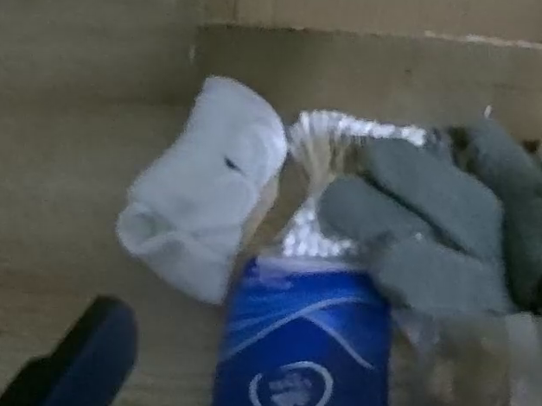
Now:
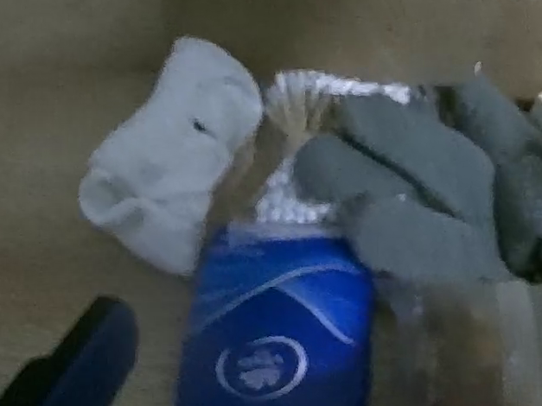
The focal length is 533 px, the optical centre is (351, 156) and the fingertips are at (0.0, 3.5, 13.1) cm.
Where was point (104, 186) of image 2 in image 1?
[142, 219]
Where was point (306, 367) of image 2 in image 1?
[331, 390]
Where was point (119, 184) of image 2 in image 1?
[157, 218]
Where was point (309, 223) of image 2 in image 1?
[333, 257]
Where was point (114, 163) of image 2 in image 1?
[151, 198]
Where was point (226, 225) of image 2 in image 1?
[255, 258]
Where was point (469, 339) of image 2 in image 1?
[480, 365]
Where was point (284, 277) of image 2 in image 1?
[311, 308]
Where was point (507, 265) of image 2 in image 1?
[515, 299]
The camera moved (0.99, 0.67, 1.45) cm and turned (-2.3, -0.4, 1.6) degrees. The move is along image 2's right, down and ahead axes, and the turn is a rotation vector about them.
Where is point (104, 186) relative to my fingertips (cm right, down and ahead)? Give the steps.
In image 1: (142, 219)
Lens distortion: too large to triangulate
Estimated depth ≈ 16.4 cm
Right of the camera ≈ -8.2 cm
Down from the camera ≈ 1.0 cm
From the fingertips = (right, down, depth) - fingertips = (-8.2, 1.0, 16.4) - (0.0, 3.5, 13.1) = (-8.2, -2.5, 3.3) cm
If I closed now, would that point be between the fingertips? no
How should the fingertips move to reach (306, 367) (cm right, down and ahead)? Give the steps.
In image 1: (331, 390)
Lens distortion: noticeable, but triangulation still works here
With the camera's turn undone = (331, 390) rotated by (2.3, 0.4, -1.6) degrees = (341, 365)
Parallax in x = 341 - 306 = 35 px
Pixels from centre = 341 - 351 = -10 px
Depth = (focal length · move right - pixels from centre · move ahead) / parallax = (533 · 0.99 - (-10) · 1.45) / 35 = (527.67 - (-14.5)) / 35 = 542.17 / 35 = 15.5 cm
Right of the camera ≈ -1.4 cm
Down from the camera ≈ 6.5 cm
From the fingertips = (right, down, depth) - fingertips = (-1.4, 6.5, 15.5) - (0.0, 3.5, 13.1) = (-1.4, 3.0, 2.4) cm
If I closed now, would that point be between the fingertips? no
